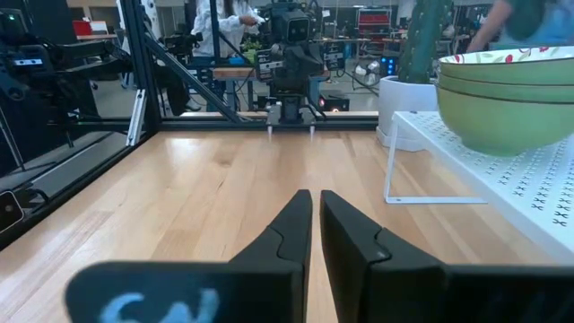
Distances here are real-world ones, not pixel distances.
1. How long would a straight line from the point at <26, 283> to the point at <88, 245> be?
about 74 millimeters
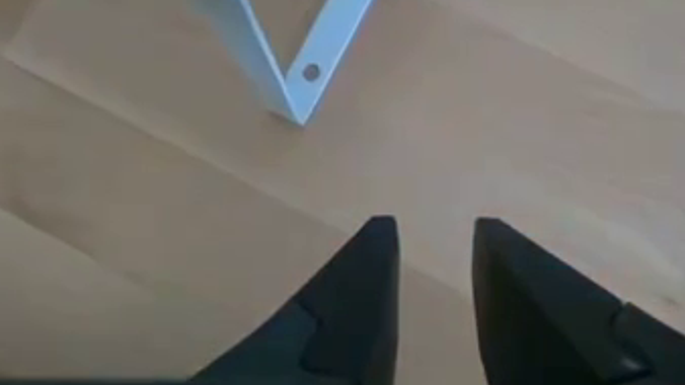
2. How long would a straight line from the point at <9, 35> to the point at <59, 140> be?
about 47 millimeters
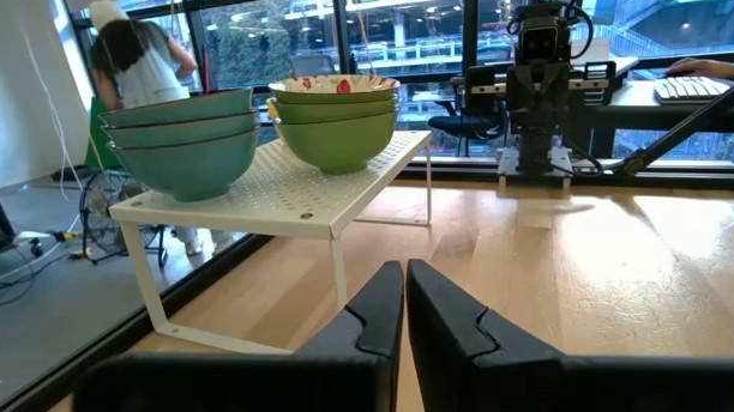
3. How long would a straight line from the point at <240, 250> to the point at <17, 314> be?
about 2348 millimeters
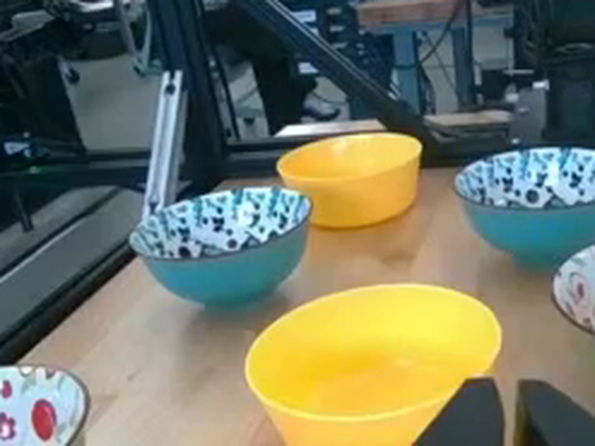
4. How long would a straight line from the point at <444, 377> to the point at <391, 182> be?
about 307 millimeters
